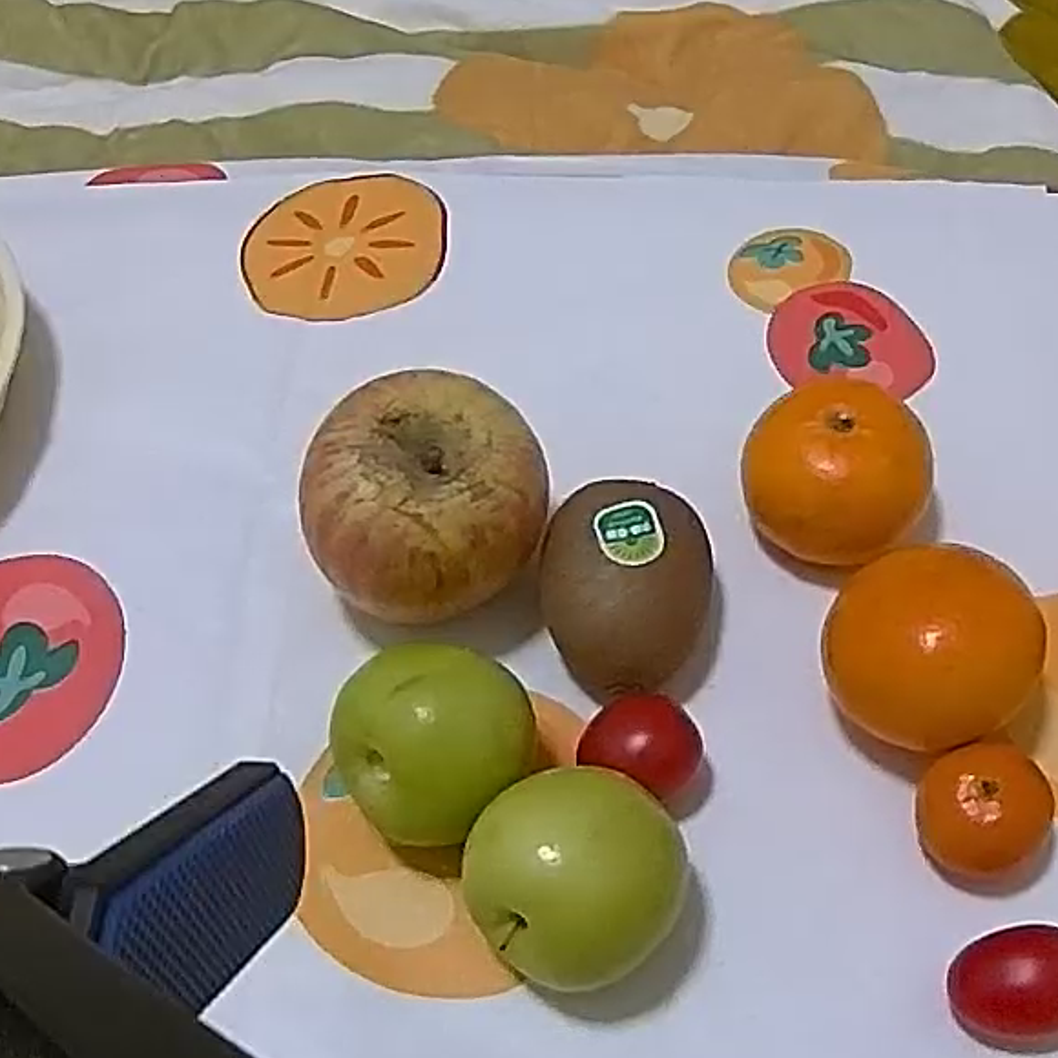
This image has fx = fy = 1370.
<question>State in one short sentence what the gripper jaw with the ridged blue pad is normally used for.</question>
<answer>It is used for gripping and holding objects.</answer>
<question>Could you estimate how far the white fruit-print cloth seen at (155, 425) is from the camera?</question>
<answer>44.9 cm.</answer>
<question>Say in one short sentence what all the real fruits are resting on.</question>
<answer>The fruits are resting on a white cloth printed with fruit pictures.</answer>
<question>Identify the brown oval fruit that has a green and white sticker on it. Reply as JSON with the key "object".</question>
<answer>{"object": "kiwi"}</answer>
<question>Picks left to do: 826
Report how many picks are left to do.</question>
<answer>826 picks</answer>
<question>How wide should I open the fingers to get around the kiwi seen at (624, 584)?</question>
<answer>5.0 cm.</answer>
<question>Measure the kiwi seen at (624, 584) to the red apple seen at (422, 520), straight line.</question>
<answer>5.9 cm.</answer>
